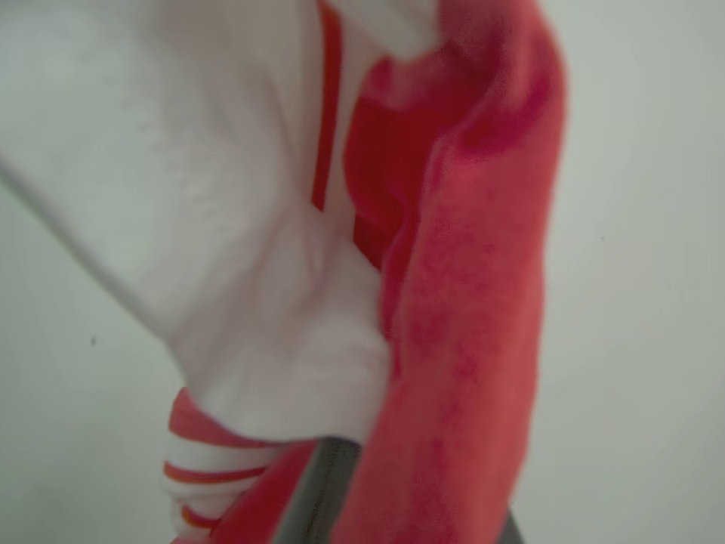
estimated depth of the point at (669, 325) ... 40.4 centimeters
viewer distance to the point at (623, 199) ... 40.0 centimeters
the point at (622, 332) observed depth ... 40.7 centimeters
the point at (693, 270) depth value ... 40.2 centimeters
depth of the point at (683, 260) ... 40.2 centimeters
